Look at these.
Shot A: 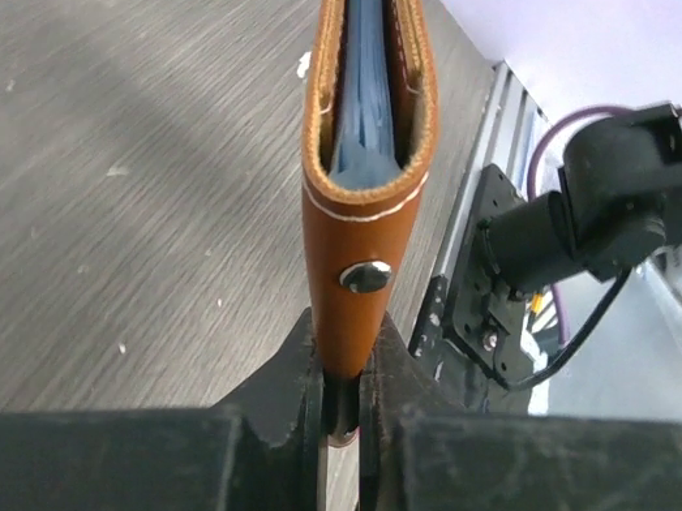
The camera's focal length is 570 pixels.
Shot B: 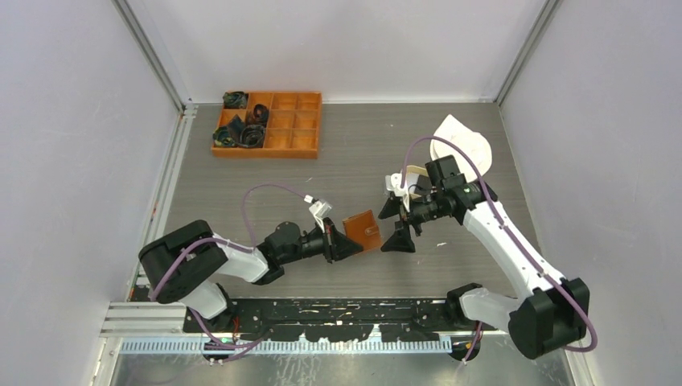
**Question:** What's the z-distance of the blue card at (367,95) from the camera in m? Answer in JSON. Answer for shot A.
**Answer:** {"value_m": 0.068}

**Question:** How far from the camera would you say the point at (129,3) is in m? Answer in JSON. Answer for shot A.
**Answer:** {"value_m": 0.282}

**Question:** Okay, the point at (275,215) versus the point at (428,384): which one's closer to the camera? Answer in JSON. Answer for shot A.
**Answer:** {"value": "point at (428,384)"}

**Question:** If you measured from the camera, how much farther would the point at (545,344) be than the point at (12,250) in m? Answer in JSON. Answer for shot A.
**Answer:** {"value_m": 0.245}

